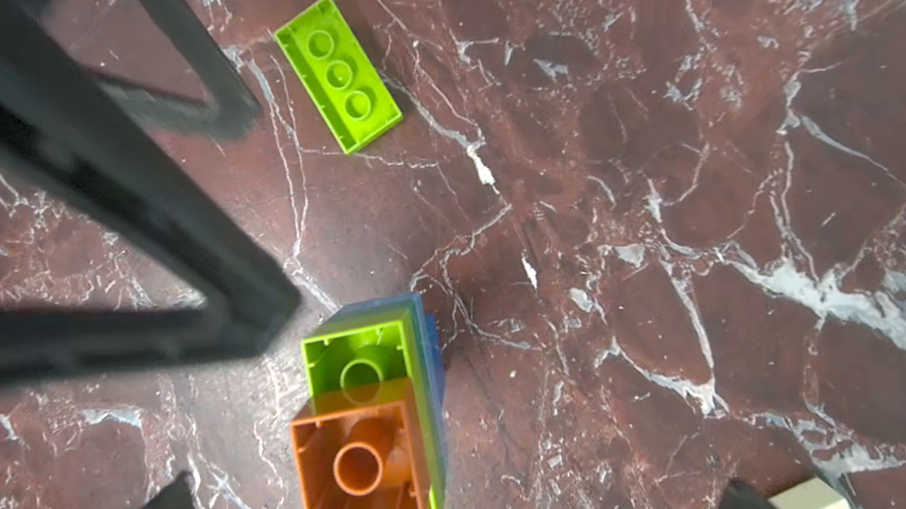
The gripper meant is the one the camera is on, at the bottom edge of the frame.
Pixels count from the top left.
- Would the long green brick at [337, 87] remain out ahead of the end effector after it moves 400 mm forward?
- Nope
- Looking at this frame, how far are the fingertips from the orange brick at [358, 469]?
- The orange brick at [358, 469] lies roughly 5.7 cm from the fingertips.
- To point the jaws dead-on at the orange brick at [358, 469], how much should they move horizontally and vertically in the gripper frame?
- To line the gripper up with the orange brick at [358, 469] in its own frame, it should move 2.7 cm left and 3.6 cm down.
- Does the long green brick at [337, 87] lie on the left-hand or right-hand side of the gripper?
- In this image, the long green brick at [337, 87] sits on the gripper's left.
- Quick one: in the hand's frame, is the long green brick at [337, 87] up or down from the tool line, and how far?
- The gripper's vertical error to the long green brick at [337, 87], expressed in its own frame, is 2.5 cm up.
